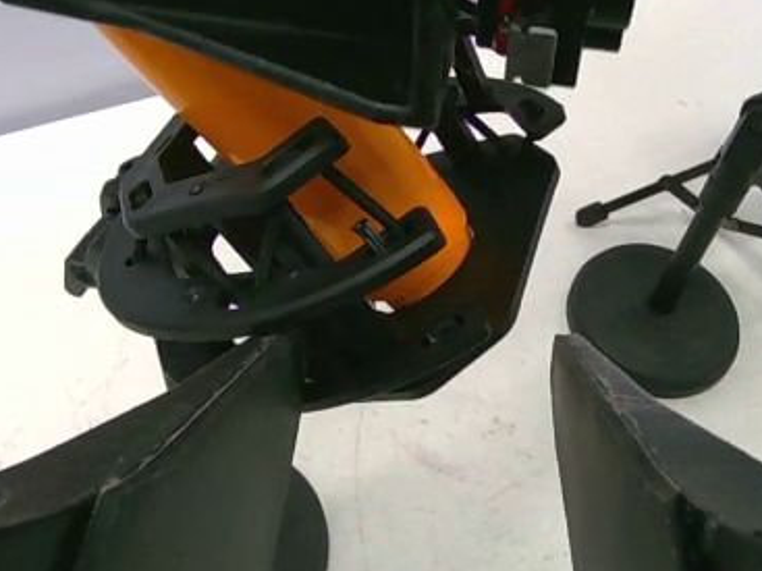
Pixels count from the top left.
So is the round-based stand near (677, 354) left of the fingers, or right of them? right
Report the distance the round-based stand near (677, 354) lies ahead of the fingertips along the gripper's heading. ~7.8 inches
